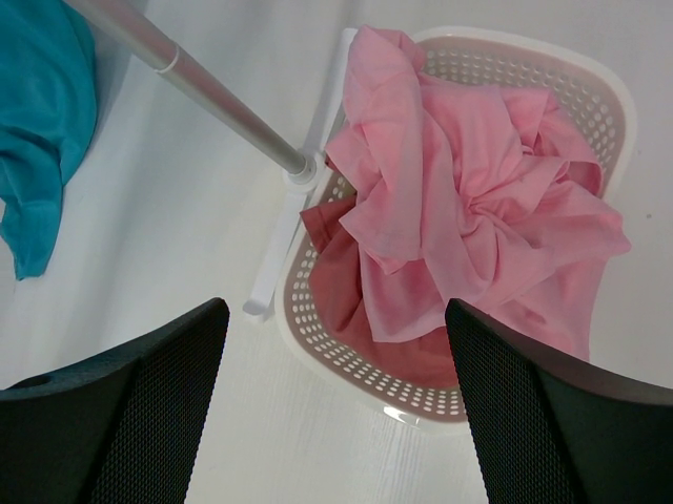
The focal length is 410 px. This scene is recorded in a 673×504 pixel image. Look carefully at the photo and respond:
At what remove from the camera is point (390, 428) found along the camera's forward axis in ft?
1.425

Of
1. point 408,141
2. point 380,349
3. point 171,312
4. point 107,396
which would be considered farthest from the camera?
point 171,312

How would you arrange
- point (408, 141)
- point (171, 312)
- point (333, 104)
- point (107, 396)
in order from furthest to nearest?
point (171, 312) → point (333, 104) → point (408, 141) → point (107, 396)

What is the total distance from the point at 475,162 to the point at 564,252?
0.097m

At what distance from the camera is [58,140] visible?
588 mm

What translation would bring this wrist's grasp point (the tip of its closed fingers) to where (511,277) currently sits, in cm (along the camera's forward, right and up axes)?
(13.9, 12.1, 0.1)

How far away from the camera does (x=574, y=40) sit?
0.435m

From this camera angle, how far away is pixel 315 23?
0.531 m

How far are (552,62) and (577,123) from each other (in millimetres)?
67

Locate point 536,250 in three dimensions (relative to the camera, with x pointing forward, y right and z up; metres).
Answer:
(0.280, 0.134, 0.003)

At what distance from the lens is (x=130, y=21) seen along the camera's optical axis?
230 mm

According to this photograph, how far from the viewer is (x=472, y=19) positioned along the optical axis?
0.471 meters

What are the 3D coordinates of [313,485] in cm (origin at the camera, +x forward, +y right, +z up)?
(45.0, -3.0, -25.4)

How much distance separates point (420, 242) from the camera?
28.7 centimetres

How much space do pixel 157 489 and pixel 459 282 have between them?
227mm

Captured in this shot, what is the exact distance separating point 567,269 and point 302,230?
0.765ft

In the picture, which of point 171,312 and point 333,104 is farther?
point 171,312

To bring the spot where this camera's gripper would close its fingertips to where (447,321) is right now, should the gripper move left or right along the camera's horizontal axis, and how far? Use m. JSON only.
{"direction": "right", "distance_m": 0.040}

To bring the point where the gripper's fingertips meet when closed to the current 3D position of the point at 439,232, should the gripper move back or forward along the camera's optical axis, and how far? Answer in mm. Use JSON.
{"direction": "forward", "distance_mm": 145}

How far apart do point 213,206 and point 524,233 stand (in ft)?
1.240

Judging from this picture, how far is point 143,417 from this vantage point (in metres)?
0.087

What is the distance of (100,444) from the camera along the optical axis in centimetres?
7.2

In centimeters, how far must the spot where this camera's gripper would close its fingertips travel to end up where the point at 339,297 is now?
19.5

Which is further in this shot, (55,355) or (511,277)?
(55,355)

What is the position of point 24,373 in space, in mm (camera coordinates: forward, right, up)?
(592, -461, -172)

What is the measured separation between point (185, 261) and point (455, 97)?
38.9 centimetres

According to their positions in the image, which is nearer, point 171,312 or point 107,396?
point 107,396
